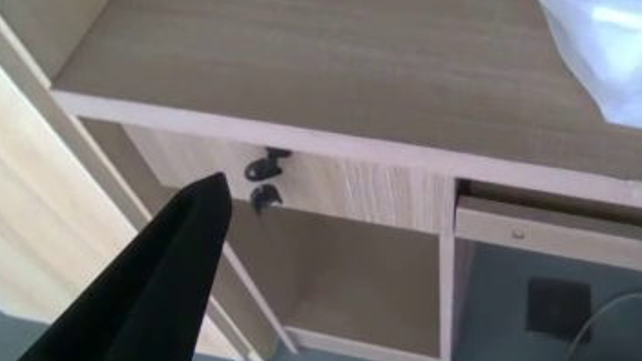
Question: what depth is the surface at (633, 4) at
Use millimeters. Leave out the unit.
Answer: 312

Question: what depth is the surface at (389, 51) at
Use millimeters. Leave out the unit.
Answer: 438

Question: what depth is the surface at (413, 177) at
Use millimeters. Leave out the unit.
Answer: 443

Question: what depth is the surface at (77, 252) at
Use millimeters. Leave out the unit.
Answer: 697

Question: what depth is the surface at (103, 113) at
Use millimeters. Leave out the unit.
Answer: 467

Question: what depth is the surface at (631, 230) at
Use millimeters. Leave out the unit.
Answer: 423

